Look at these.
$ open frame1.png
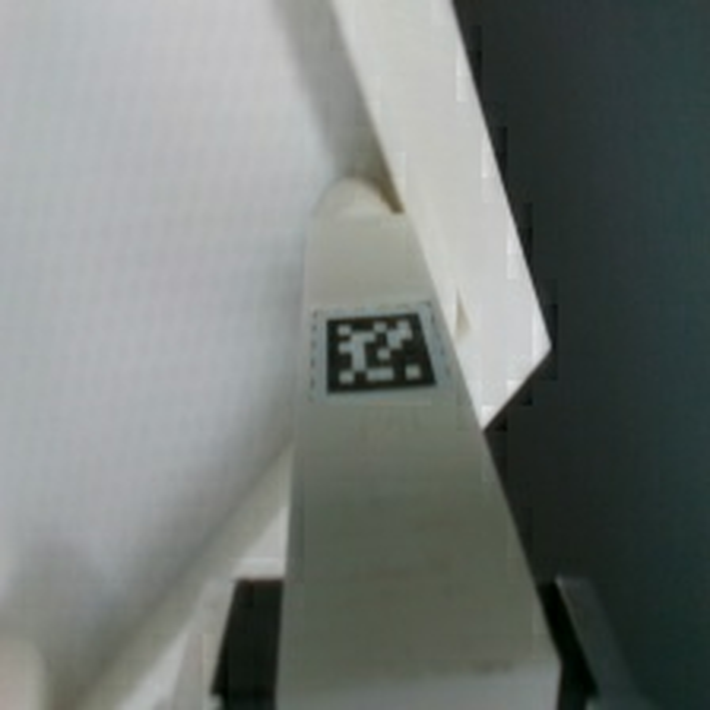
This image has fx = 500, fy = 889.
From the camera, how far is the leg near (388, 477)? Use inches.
Seen from the camera, the leg near (388, 477) lies at a depth of 3.1 inches.
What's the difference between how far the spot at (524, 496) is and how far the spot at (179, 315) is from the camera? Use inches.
The spot at (524, 496) sits deeper in the scene than the spot at (179, 315), by 1.3 inches.
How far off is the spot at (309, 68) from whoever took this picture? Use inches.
Looking through the camera, the spot at (309, 68) is about 6.5 inches away.
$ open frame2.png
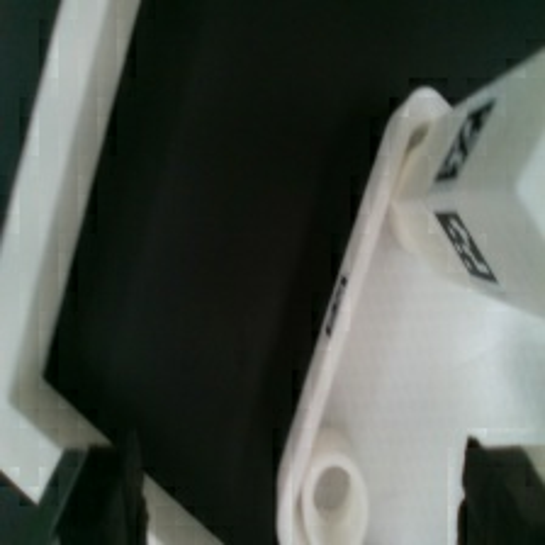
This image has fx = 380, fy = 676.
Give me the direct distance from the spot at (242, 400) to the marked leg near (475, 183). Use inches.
A straight line from the spot at (242, 400) to the marked leg near (475, 183) would be 5.9 inches long.
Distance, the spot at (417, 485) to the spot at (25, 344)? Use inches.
In the real scene, the spot at (417, 485) and the spot at (25, 344) are separated by 8.6 inches, point to point.
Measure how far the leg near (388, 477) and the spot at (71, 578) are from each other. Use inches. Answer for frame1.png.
distance from the leg near (388, 477) to the spot at (71, 578) is roughly 6.5 inches
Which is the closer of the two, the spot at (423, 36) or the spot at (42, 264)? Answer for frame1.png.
Looking at the spot at (423, 36) and the spot at (42, 264), what sits nearer the lens is the spot at (423, 36).
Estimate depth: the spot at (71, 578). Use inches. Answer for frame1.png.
By my estimate, the spot at (71, 578) is 7.5 inches from the camera.
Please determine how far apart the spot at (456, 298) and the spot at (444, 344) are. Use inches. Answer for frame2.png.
The distance separating the spot at (456, 298) and the spot at (444, 344) is roughly 0.6 inches.
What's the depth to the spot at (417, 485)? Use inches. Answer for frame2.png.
The scene depth at the spot at (417, 485) is 8.9 inches.
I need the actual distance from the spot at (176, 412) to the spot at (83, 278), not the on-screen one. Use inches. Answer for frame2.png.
distance from the spot at (176, 412) to the spot at (83, 278) is roughly 2.7 inches
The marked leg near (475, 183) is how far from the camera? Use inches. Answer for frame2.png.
The distance from the camera to the marked leg near (475, 183) comes out to 4.4 inches.
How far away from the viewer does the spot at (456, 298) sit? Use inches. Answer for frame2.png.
The spot at (456, 298) sits 8.7 inches from the camera.
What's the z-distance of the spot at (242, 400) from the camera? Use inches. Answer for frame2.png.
By my estimate, the spot at (242, 400) is 8.9 inches from the camera.
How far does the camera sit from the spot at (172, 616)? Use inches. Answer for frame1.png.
From the lens, the spot at (172, 616) is about 7.3 inches away.
